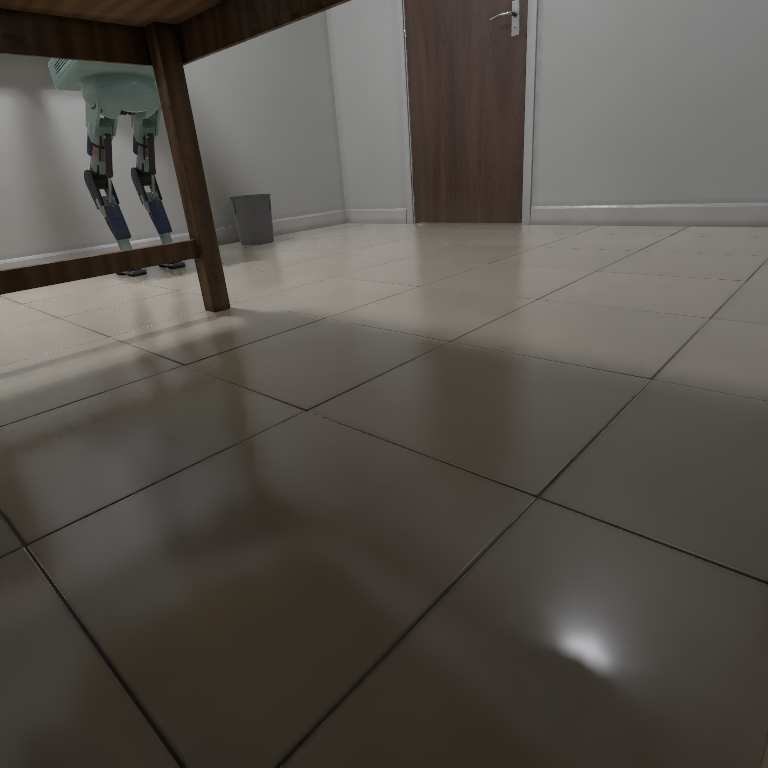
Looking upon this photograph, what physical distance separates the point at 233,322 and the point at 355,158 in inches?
103.47

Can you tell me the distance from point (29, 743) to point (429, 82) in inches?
133.51

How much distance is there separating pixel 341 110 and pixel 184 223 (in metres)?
1.418

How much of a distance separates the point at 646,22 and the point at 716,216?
901 millimetres

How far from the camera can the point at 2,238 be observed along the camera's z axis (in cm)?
233.1

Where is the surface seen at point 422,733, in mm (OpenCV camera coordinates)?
(26, 235, 344)

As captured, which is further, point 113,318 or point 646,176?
point 646,176

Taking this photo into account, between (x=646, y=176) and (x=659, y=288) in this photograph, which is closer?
(x=659, y=288)

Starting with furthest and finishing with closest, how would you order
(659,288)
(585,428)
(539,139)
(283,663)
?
(539,139)
(659,288)
(585,428)
(283,663)

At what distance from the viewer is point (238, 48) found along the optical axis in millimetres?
2959

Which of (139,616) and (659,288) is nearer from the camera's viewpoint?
(139,616)

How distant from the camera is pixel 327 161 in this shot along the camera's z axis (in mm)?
3599

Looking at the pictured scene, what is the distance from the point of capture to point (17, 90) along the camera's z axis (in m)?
2.262

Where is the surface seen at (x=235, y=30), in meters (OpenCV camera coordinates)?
(-0.331, -0.788, 1.137)

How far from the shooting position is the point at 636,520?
0.524m

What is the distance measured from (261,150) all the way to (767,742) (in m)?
3.540

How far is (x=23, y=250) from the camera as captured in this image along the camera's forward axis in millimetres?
2399

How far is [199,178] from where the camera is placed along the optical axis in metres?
1.384

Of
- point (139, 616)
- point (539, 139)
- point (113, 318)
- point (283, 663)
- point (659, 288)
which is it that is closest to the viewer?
point (283, 663)

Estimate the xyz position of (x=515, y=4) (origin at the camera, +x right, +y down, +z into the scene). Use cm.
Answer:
(66.0, -190.4, 256.1)

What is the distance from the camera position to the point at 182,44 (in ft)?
4.199

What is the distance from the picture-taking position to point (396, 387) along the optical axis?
89.0 centimetres

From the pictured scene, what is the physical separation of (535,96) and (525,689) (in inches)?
115.41
